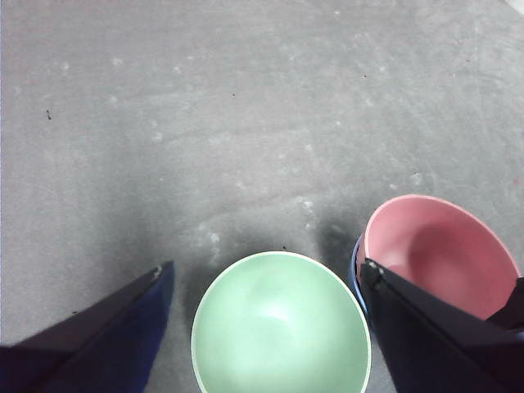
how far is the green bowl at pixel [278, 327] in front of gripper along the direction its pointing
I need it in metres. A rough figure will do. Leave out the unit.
0.20

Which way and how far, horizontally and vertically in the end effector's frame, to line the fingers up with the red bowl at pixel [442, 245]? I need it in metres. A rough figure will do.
0.18 right, 0.11 down

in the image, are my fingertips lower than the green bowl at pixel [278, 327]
no

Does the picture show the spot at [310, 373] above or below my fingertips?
below

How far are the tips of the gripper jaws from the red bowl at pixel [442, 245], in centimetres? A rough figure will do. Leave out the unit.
32

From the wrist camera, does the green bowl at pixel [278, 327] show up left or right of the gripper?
right

